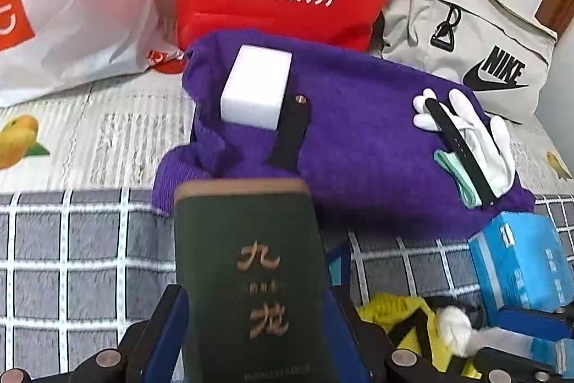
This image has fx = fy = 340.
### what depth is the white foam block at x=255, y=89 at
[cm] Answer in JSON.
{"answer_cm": 27.3}

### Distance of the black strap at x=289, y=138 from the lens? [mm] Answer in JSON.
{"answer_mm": 286}

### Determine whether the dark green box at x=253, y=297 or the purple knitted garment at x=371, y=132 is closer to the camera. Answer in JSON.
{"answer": "dark green box"}

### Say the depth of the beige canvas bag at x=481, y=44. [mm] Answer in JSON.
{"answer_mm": 327}

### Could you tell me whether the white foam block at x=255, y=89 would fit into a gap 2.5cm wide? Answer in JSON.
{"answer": false}

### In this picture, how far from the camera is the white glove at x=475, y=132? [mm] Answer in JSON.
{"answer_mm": 309}

